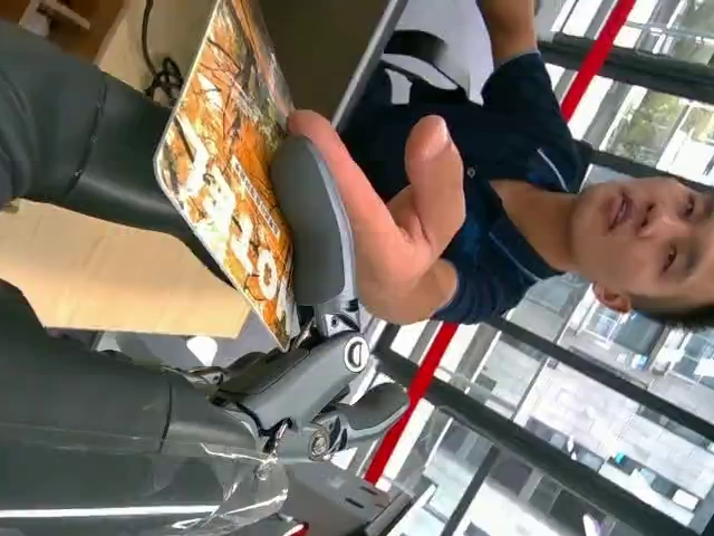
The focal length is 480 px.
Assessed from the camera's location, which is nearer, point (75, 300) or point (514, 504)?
point (75, 300)

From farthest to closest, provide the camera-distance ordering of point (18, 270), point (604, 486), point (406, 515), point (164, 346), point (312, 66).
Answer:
point (604, 486)
point (164, 346)
point (406, 515)
point (18, 270)
point (312, 66)

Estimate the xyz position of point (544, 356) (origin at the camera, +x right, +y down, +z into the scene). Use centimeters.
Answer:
(123.1, 58.5, 326.5)

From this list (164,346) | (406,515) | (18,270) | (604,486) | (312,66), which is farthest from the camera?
(604,486)

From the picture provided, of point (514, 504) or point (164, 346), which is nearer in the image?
point (164, 346)

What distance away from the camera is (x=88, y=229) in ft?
1.396

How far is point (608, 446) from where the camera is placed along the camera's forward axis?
10.079 feet

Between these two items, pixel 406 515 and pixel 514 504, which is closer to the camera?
pixel 406 515

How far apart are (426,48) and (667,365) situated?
9.122 feet

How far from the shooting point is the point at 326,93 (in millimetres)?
291

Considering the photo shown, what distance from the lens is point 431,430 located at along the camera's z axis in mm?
3485

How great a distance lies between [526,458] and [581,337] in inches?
33.64

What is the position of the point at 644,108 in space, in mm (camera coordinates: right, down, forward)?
(1830, -1018, 3211)

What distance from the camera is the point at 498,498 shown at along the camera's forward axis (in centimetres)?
326.9

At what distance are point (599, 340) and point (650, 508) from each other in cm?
98.8

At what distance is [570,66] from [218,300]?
349.3cm

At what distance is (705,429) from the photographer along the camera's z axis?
9.273ft

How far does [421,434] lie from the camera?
3.510 meters

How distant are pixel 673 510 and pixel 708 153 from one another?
6.907 ft

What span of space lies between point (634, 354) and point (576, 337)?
326 millimetres

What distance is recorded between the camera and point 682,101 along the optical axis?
10.222ft

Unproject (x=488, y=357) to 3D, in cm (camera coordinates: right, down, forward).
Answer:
(90.5, 62.7, 343.0)

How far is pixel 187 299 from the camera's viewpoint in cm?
58.6
